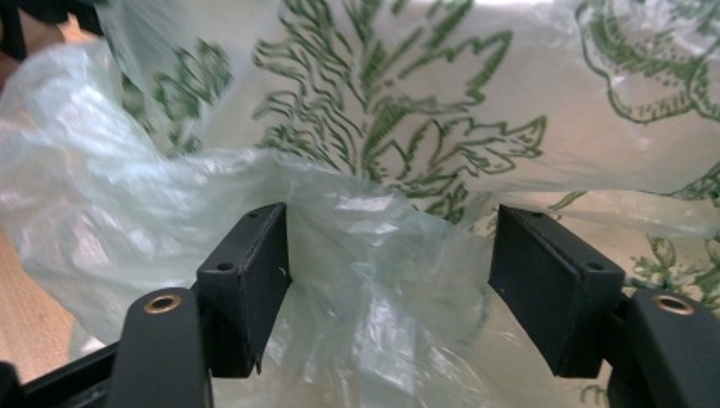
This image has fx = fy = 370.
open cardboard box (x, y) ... not in frame
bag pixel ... (x=425, y=109)
